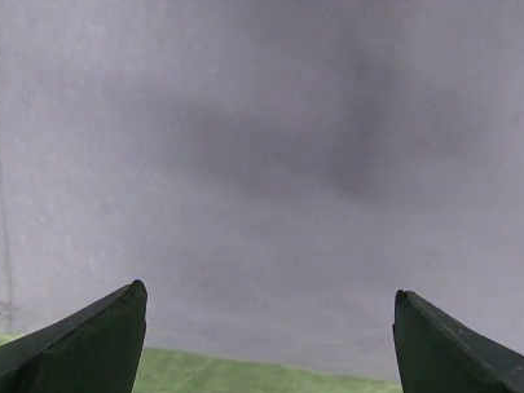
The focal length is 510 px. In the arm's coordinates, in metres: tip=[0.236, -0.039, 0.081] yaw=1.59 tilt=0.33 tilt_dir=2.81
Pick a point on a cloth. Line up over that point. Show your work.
Cloth: pixel (281, 124)
Where the gripper would land: (256, 185)
Gap right in the picture ≈ 0.009 m
Gap up in the picture ≈ 0.026 m
Picture right, in the arm's axes = (cos(yaw), sin(yaw)) = (cos(1.59), sin(1.59)) = (-0.019, 1.000)
Picture up, in the arm's axes = (-sin(yaw), cos(yaw)) = (-1.000, -0.019)
Move = gap right * picture right + gap up * picture up = 0.009 * (-0.019, 1.000) + 0.026 * (-1.000, -0.019) = (-0.026, 0.009) m
Target = tip + move = (0.236, -0.039) + (-0.026, 0.009) = (0.210, -0.030) m
Length of the move = sqrt((-0.026)^2 + 0.009^2) = 0.028 m
Already lined up (within 0.02 m)? 0.028 >= 0.02, so no
